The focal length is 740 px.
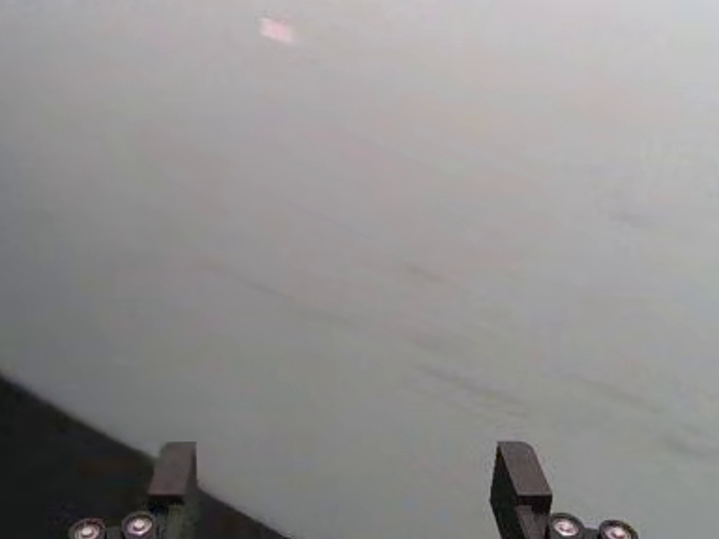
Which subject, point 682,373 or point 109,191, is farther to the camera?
point 109,191

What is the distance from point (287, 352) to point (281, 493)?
10.9 centimetres

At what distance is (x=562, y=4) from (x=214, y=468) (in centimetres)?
42.4

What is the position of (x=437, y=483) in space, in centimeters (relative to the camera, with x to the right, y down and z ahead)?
(4.8, 13.5, 47.5)

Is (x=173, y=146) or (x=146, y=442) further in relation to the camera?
(x=146, y=442)

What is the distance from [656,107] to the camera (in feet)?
1.210

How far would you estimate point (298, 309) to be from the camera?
0.519 meters

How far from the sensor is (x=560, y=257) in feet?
1.339

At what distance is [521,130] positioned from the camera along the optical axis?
409 millimetres

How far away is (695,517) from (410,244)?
0.210m

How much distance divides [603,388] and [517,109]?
6.21 inches

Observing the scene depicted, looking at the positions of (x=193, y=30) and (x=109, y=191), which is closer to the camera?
(x=193, y=30)

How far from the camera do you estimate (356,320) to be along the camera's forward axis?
49.2 centimetres

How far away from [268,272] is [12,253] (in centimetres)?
33.8

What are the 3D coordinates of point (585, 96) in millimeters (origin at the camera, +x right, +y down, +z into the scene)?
(117, -90, 387)

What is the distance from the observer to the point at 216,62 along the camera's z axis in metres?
0.527

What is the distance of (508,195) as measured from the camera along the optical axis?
0.419 meters

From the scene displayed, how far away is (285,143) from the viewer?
50.3cm

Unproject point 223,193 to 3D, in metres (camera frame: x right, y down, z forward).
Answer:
(-0.101, -0.057, 0.543)

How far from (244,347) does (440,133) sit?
0.742ft

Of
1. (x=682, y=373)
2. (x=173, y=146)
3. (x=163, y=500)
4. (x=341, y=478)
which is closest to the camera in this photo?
(x=163, y=500)

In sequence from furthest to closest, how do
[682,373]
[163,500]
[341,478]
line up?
1. [341,478]
2. [682,373]
3. [163,500]

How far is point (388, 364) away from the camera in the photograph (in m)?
0.482
